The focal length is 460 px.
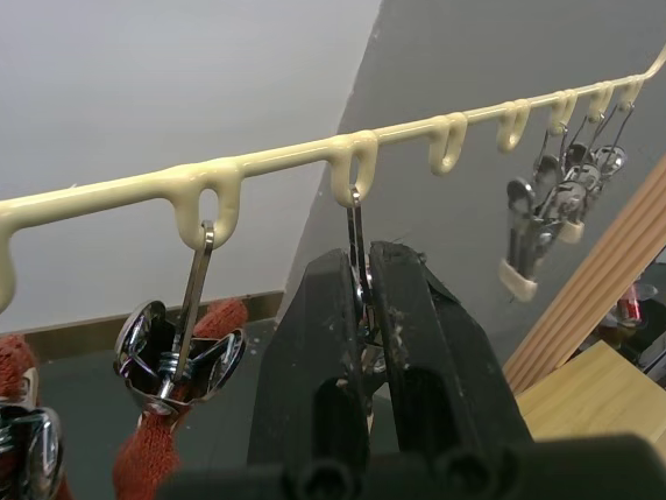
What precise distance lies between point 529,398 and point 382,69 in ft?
2.35

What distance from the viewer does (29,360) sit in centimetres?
13.4

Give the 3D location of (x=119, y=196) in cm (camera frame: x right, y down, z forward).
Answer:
(-3.7, -0.9, 7.9)

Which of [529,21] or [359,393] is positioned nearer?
[359,393]

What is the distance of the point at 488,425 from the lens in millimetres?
60

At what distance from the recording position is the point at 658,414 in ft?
1.48

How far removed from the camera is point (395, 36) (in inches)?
34.41

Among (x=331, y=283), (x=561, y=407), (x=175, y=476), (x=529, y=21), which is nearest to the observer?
(x=175, y=476)

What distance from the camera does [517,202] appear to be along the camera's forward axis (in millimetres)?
181

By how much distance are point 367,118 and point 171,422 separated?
89.5 centimetres

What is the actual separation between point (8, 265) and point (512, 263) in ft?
0.55

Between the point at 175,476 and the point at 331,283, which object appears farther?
the point at 331,283

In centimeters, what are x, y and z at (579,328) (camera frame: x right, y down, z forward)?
(23.4, 7.4, 43.7)

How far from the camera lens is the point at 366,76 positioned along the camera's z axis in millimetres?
948

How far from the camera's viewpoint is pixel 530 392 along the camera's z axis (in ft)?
1.33

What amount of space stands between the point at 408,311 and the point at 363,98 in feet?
3.11

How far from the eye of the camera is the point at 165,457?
0.14m

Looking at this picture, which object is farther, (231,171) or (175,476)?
(231,171)

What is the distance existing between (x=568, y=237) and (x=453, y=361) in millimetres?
148

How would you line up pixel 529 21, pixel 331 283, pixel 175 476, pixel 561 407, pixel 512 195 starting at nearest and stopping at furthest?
pixel 175 476 < pixel 331 283 < pixel 512 195 < pixel 561 407 < pixel 529 21

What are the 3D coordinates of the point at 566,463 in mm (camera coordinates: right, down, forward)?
(24, 22, 47)

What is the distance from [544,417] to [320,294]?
37.6cm

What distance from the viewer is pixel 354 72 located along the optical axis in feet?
3.38
